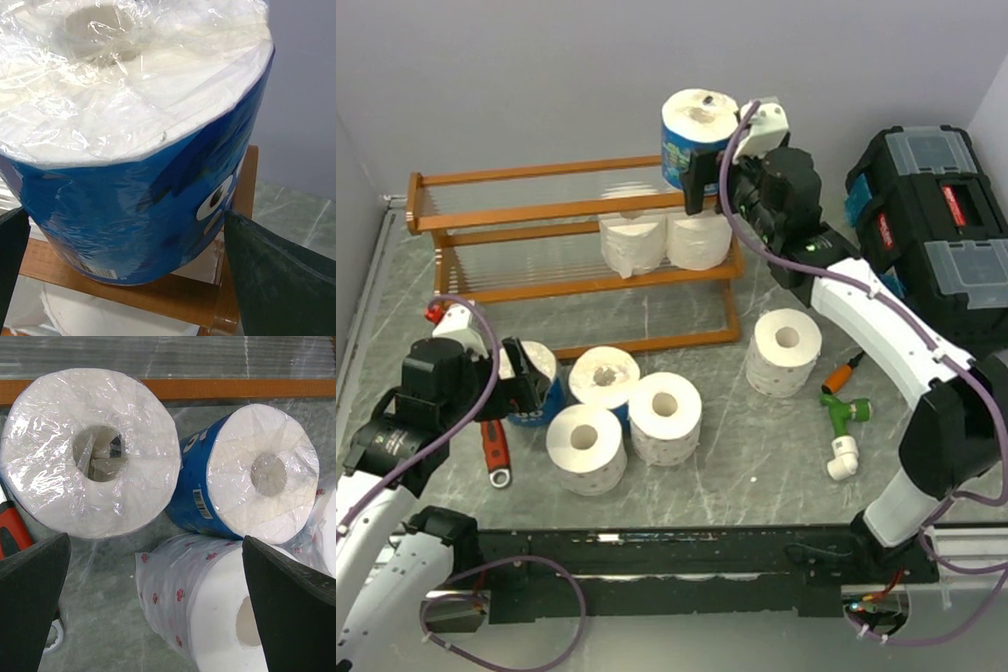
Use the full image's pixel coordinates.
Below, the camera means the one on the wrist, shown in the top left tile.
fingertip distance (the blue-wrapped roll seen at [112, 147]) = 2.9 inches
